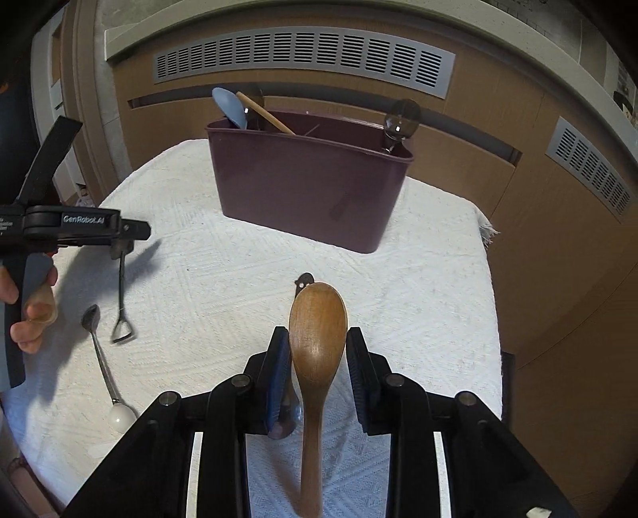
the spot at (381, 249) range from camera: 24.3cm
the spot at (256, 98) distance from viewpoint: 21.4cm
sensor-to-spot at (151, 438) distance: 4.7cm
